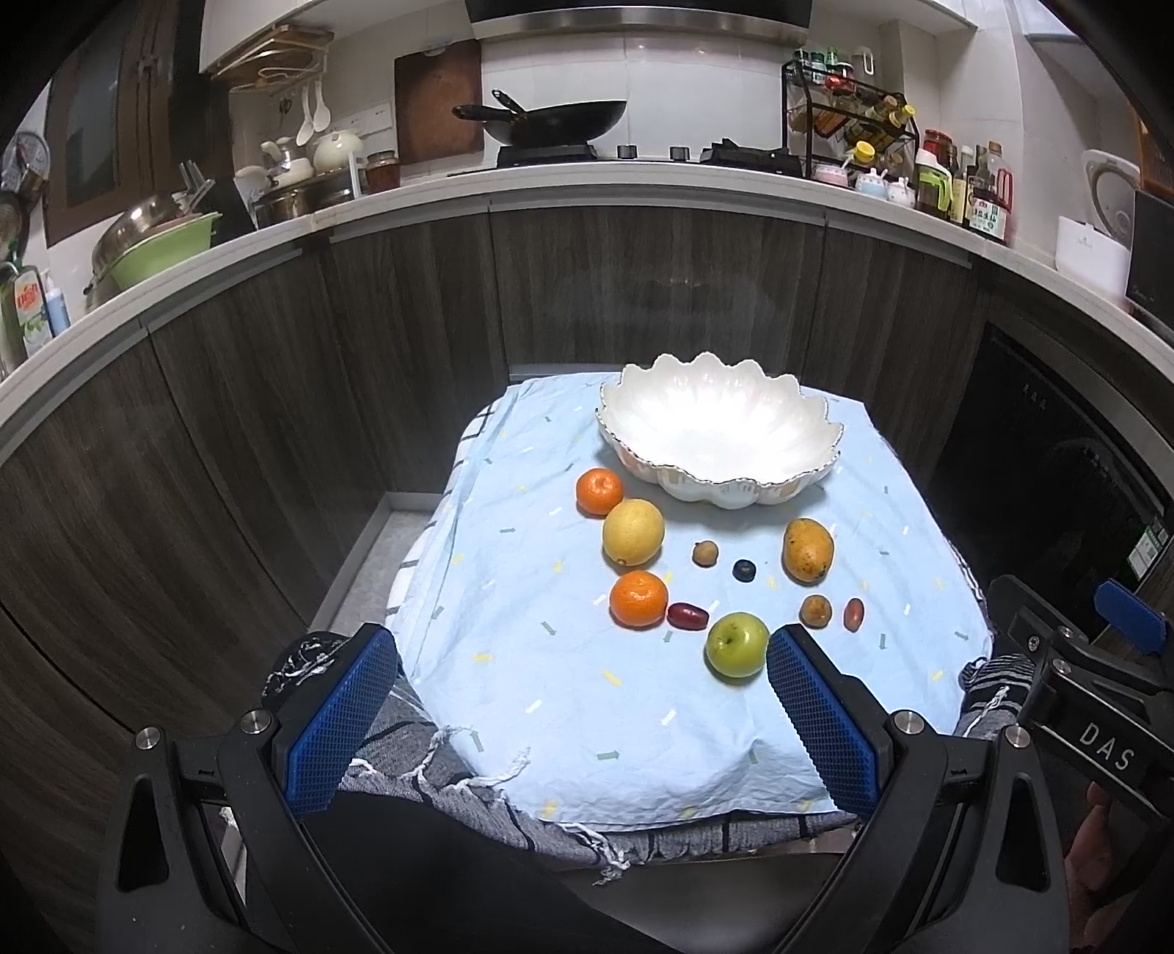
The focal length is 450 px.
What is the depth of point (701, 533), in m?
0.432
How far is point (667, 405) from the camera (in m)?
0.582
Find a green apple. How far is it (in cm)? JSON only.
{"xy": [735, 643], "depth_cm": 29.3}
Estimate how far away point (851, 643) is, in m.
0.316
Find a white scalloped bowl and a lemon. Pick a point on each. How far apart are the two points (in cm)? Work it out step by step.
White scalloped bowl: at (703, 428), depth ≈ 56.9 cm
Lemon: at (633, 528), depth ≈ 37.8 cm
Difference in the image plane ≈ 16.3 cm
Depth difference = 56.9 − 37.8 = 19.1 cm
Straight-line distance = √(difference in the image plane² + depth difference²) = √(16.3² + 19.1²) = 25.1 cm
